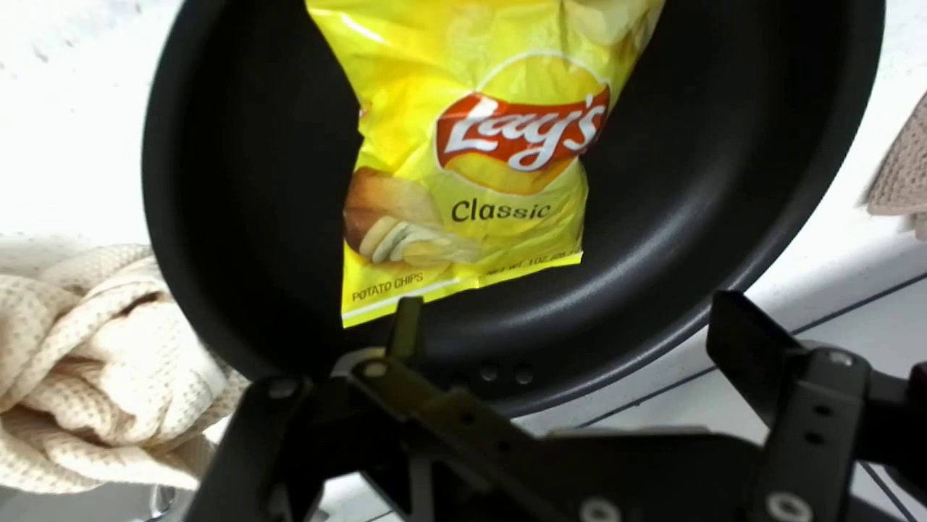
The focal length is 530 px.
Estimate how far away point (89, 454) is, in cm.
21.7
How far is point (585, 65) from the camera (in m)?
0.174
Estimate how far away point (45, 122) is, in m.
0.195
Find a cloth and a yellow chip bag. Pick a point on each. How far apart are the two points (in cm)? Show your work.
Cloth: pixel (117, 386), depth ≈ 21.7 cm
Yellow chip bag: pixel (487, 78), depth ≈ 16.7 cm
Gap in the image plane ≈ 18.6 cm
Depth gap = 21.7 - 16.7 = 5.0 cm
Distance = sqrt(gap in the image plane^2 + depth gap^2) = sqrt(18.6^2 + 5.0^2) = 19.3 cm
